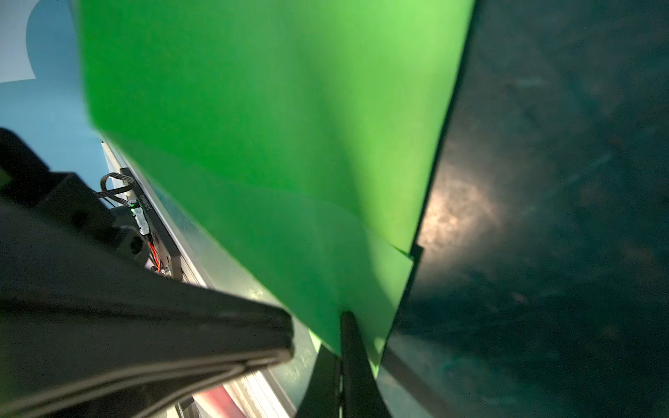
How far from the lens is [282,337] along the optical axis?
62mm

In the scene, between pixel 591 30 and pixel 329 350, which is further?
pixel 329 350

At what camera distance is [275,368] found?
0.16 meters

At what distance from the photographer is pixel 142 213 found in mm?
311

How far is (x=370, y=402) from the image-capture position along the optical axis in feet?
0.19

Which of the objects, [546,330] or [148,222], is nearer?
[546,330]

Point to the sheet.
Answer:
[271,126]

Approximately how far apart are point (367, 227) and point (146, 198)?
1.145 feet

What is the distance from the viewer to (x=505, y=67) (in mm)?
43

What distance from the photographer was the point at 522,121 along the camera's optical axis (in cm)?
4.3

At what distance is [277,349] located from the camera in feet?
0.20

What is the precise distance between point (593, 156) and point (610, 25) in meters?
0.02

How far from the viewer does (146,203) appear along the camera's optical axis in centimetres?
30.7

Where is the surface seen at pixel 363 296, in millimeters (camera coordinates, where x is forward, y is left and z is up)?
(80, -10, -33)

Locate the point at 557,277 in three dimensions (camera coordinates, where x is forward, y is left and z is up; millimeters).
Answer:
(46, -44, -15)

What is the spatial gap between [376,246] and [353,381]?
0.03 meters

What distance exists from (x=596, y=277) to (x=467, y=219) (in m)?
0.02

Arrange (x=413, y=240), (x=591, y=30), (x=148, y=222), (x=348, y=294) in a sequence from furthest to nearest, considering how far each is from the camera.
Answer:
(x=148, y=222), (x=348, y=294), (x=413, y=240), (x=591, y=30)
